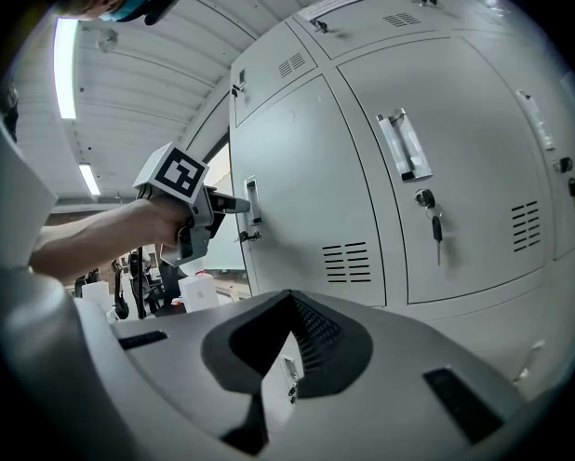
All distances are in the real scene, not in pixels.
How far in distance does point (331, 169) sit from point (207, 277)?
1404mm

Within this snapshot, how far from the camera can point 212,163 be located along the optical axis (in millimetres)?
2018

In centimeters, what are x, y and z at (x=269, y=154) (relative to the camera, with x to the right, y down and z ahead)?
(-3.8, -15.8, 26.7)

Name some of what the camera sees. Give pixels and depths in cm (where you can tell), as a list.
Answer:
- door (307, 187): 22.6 cm
- hanging key (436, 224)
- chrome handle (405, 144): 13.3 cm

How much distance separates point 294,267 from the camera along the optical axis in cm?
25.7

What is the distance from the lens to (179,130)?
1591 millimetres

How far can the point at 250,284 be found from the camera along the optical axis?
33.8 centimetres

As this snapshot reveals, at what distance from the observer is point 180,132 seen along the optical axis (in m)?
1.642

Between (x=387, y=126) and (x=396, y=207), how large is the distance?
0.117 meters

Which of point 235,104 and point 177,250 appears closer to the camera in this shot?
point 177,250

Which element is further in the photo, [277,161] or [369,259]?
[277,161]

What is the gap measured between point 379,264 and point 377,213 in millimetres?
70

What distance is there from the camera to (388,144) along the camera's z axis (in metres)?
0.146

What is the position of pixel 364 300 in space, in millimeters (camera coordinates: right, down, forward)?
(117, 108, 188)

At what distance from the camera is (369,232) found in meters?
0.177

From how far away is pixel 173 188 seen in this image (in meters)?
0.141

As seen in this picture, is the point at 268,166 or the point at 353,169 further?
the point at 268,166

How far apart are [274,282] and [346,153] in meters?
0.276
